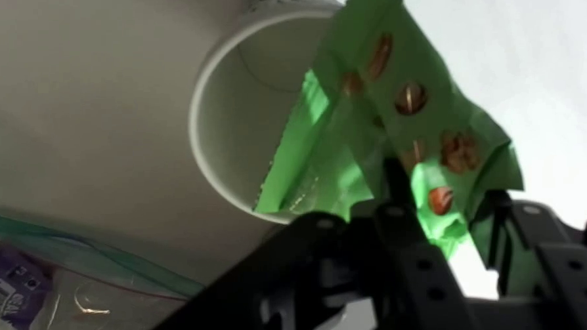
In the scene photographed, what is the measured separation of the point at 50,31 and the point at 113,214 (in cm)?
12.6

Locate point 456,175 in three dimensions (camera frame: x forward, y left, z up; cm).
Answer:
(14.2, -4.9, -0.3)

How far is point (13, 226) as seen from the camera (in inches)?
13.63

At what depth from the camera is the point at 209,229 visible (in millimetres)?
351

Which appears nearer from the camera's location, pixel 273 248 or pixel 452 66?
pixel 273 248

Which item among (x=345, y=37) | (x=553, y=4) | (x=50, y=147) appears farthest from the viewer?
(x=50, y=147)

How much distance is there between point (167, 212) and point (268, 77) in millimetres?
122

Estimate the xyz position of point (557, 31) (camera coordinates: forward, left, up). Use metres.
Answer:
(0.277, -0.161, 0.082)

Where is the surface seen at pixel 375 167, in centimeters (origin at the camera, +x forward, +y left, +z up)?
(15.9, -2.8, -0.1)

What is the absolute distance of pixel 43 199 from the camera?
0.342 meters

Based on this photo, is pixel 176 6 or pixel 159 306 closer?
pixel 176 6

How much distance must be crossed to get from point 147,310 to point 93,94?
0.527 ft

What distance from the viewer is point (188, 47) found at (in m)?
0.290

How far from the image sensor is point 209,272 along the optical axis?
36.8 centimetres

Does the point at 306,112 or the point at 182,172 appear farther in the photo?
the point at 182,172

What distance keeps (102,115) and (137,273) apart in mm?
113

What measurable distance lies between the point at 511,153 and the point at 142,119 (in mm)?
238

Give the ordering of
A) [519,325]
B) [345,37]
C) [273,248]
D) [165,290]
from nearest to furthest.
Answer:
[519,325] → [273,248] → [345,37] → [165,290]

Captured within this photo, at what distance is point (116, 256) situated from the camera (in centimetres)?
35.3

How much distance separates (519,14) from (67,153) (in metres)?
0.294

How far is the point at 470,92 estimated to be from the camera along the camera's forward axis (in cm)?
29.7

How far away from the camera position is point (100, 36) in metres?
0.288

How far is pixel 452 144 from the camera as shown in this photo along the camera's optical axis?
0.464ft
